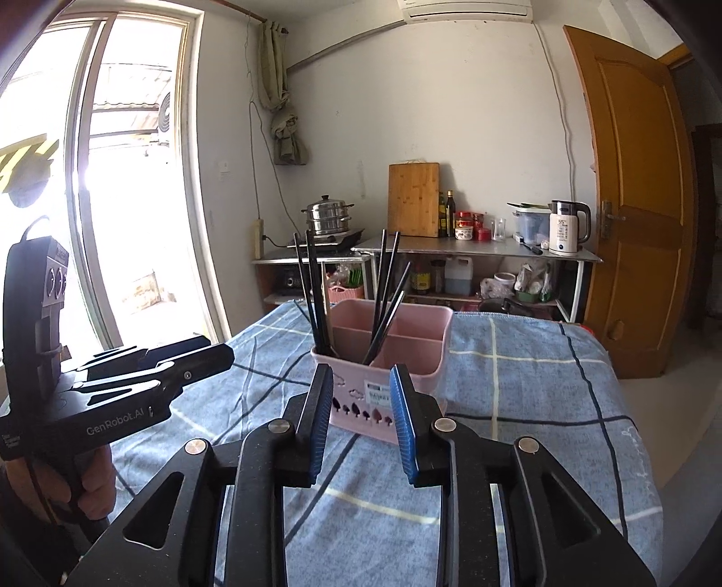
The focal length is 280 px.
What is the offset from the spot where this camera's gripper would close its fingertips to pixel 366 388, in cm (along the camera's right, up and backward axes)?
(0.7, -5.4, -15.8)

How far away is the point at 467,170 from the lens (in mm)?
1366

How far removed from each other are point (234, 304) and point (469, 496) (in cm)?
159.6

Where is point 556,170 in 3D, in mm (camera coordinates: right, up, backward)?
(1111, 751, -1138)

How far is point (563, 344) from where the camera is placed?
1.370ft

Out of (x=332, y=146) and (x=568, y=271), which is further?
(x=332, y=146)

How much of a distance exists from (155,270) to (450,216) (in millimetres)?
3747

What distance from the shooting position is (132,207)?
2.457 m

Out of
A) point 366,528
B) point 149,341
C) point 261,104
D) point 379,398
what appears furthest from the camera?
point 149,341

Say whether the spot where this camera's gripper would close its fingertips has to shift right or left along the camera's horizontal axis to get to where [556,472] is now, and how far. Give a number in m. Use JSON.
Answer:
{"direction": "right", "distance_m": 0.052}

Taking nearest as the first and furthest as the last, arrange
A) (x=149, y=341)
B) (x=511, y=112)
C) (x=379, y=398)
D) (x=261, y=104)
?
(x=379, y=398), (x=511, y=112), (x=261, y=104), (x=149, y=341)

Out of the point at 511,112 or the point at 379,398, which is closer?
the point at 379,398

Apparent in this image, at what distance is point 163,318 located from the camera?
8.897 ft

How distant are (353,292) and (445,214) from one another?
692mm

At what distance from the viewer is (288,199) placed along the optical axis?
1743mm

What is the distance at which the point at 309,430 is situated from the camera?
0.079m

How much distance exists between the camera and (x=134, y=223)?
2.589 m

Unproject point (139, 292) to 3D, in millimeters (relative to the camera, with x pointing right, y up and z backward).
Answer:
(-3083, 146, -2993)

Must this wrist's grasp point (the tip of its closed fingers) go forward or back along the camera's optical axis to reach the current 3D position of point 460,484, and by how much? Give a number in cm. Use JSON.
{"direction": "back", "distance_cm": 7.6}

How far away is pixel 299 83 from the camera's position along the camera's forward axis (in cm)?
147.7

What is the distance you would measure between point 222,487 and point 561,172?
70.09 inches

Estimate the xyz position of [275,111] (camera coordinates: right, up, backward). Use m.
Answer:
(-0.562, 1.282, -1.471)

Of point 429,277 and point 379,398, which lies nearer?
point 379,398

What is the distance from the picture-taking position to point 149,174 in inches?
92.89

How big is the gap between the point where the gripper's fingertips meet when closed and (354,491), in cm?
19.0

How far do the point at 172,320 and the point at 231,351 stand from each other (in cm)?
316.0

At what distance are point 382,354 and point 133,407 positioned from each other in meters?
0.257
